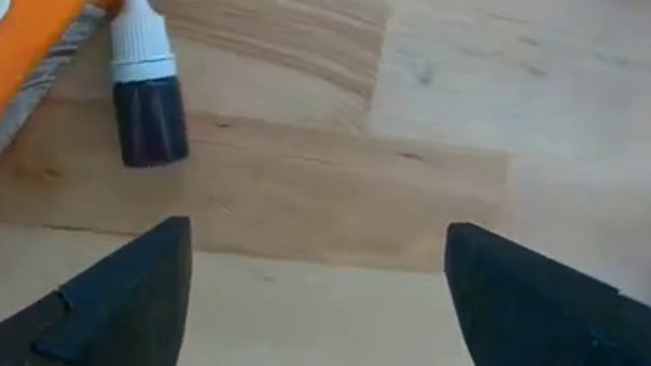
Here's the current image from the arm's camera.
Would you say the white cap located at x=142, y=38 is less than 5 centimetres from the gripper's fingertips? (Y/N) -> N.
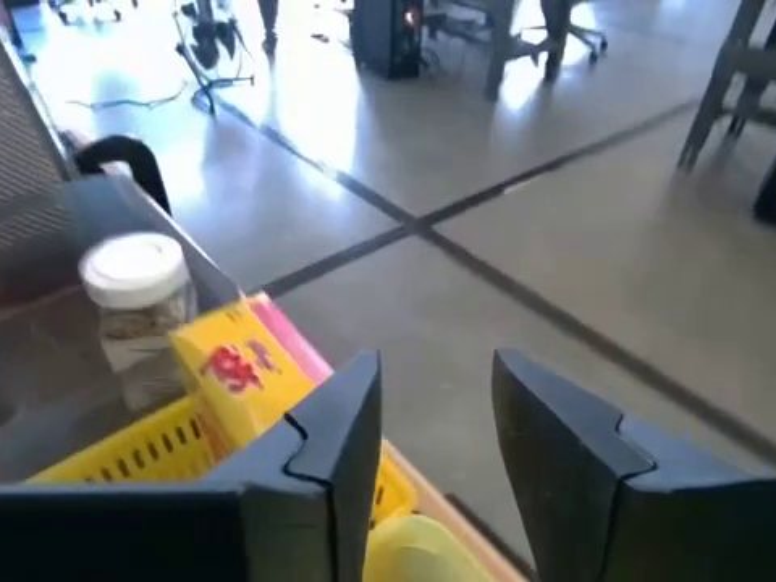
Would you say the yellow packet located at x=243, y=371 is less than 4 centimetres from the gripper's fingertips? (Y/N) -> N.
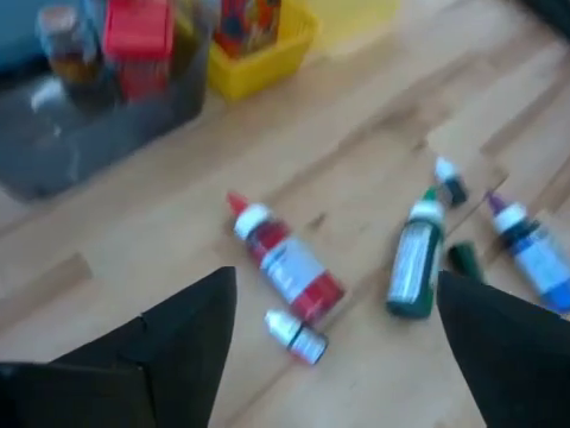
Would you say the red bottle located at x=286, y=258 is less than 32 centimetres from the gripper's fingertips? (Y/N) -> Y.
